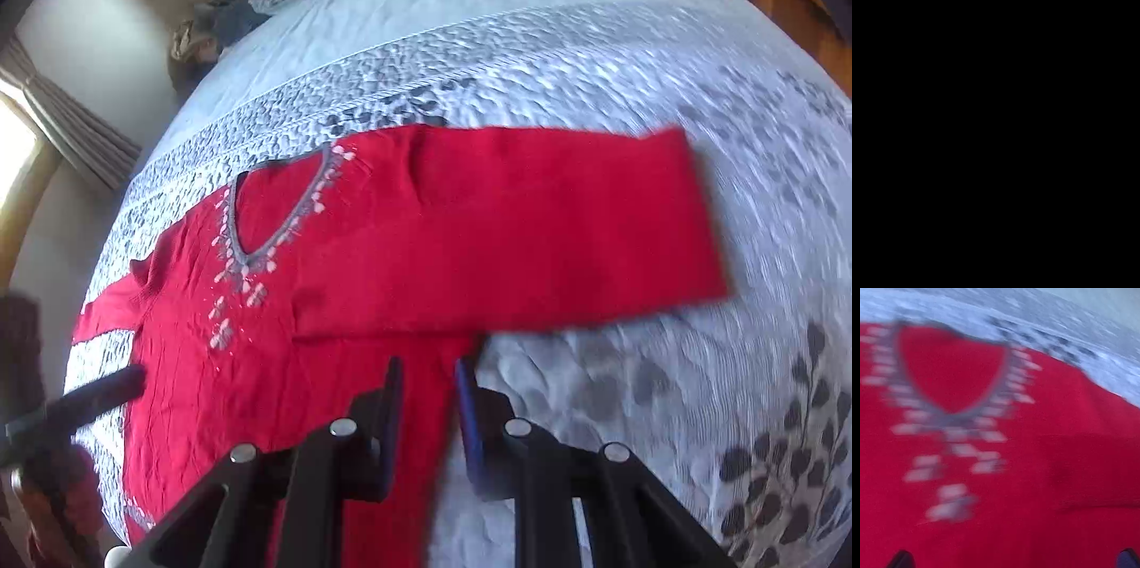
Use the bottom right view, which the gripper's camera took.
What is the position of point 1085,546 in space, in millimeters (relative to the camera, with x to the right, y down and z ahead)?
(83, 112, 211)

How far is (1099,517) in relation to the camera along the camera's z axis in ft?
0.77

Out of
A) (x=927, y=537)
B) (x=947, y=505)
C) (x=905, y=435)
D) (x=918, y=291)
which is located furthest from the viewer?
(x=918, y=291)

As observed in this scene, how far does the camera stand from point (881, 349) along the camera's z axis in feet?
0.85

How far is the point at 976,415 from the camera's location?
0.832 feet

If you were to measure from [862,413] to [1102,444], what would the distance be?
0.27 m

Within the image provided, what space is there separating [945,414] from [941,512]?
0.10 meters

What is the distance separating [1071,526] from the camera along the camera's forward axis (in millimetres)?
218

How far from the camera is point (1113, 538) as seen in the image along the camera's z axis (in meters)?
0.23

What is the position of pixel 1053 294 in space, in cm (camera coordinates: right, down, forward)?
(11.1, -30.7, 49.7)

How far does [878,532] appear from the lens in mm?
155

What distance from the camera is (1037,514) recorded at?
0.698ft

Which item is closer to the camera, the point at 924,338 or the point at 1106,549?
the point at 1106,549

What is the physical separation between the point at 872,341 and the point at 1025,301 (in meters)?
0.30

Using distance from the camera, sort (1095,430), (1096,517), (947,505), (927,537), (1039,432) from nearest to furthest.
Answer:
(927,537)
(947,505)
(1096,517)
(1039,432)
(1095,430)

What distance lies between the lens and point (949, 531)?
0.18m

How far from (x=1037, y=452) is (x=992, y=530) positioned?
0.10 meters

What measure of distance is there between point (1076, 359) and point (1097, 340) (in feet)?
0.36

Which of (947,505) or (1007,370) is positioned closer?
(947,505)

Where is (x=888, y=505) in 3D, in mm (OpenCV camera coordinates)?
(-86, 55, 170)

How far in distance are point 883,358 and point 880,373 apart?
0.083 feet

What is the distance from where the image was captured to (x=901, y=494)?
17.9cm

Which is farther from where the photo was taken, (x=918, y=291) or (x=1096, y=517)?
(x=918, y=291)
